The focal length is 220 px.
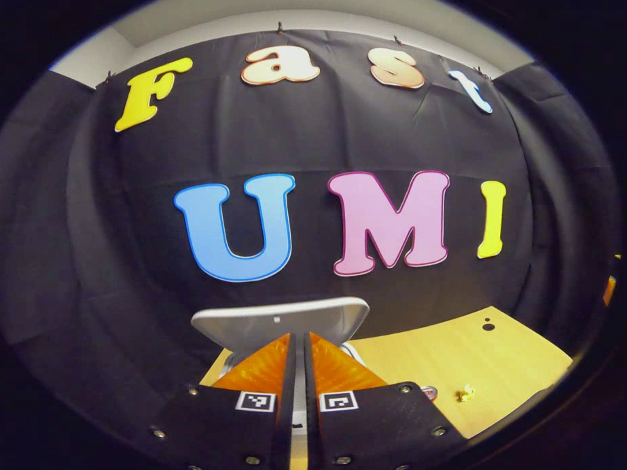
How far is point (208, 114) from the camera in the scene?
48.2 cm

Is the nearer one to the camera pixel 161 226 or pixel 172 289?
pixel 161 226

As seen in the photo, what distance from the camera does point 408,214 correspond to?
0.556m

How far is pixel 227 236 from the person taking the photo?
554 mm

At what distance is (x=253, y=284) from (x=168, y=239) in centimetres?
30.2

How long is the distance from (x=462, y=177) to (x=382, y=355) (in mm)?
680

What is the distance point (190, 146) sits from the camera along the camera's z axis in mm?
490

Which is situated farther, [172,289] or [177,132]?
[172,289]

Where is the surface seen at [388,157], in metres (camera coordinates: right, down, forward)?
(0.208, -0.237, 0.534)

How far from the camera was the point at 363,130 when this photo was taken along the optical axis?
1.720 feet

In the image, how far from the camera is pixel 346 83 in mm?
499

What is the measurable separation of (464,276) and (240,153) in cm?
84.2

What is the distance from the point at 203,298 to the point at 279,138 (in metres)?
0.591

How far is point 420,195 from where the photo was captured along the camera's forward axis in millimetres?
545

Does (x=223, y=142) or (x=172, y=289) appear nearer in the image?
(x=223, y=142)

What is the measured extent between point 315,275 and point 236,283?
0.763ft

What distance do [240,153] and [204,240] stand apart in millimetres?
284

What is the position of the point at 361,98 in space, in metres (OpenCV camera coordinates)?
(0.149, -0.449, 0.507)

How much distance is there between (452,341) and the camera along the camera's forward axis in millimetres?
558

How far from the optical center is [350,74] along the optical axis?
0.493m

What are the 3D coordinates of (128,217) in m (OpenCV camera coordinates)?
(-0.583, -0.064, 0.504)
